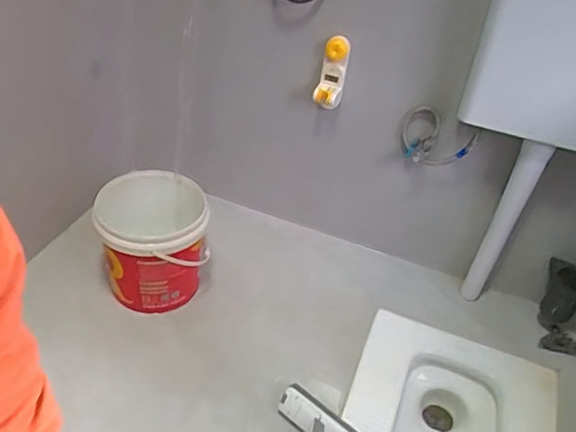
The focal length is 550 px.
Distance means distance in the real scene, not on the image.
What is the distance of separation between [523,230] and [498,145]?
12.00 inches

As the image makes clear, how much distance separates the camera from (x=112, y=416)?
113.0cm

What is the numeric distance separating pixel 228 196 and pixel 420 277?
660 mm

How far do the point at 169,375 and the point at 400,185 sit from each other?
2.578ft

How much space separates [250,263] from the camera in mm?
1826

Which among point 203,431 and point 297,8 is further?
point 297,8

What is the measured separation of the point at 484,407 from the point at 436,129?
717 mm

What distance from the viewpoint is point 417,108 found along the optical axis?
1.361m

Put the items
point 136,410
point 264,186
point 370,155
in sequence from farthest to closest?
point 264,186 > point 370,155 > point 136,410

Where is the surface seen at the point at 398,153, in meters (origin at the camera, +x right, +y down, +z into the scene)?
(0.289, -0.162, 1.463)

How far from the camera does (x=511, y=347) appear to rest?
147.6 cm

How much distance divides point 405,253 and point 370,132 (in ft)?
1.442

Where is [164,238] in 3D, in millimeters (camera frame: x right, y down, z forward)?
(-285, 53, 1260)

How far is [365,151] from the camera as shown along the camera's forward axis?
58.90 inches

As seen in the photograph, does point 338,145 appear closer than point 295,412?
No

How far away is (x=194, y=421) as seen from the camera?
1.171m

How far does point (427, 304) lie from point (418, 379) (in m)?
0.205

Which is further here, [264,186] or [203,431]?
[264,186]

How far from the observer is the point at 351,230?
5.663ft

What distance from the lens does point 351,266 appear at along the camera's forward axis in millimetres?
1694

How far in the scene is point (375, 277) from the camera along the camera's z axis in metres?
1.627

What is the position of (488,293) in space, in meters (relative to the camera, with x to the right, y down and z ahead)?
(0.577, 0.222, 1.626)

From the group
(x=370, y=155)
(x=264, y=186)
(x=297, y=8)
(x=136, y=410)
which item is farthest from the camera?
(x=264, y=186)
